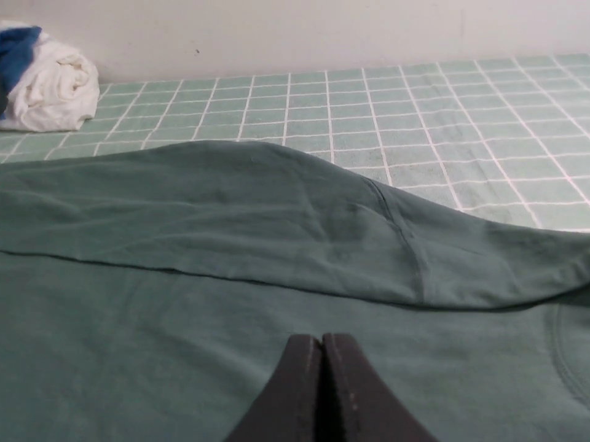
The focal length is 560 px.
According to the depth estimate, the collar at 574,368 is 293 millimetres from the camera.
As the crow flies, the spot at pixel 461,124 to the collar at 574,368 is 327 millimetres.
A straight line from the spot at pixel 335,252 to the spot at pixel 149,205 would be 170 millimetres long.
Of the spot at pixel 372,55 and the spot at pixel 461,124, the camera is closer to the spot at pixel 461,124.
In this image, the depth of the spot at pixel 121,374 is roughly 320 millimetres.
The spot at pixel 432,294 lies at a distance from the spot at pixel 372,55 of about 476 millimetres.
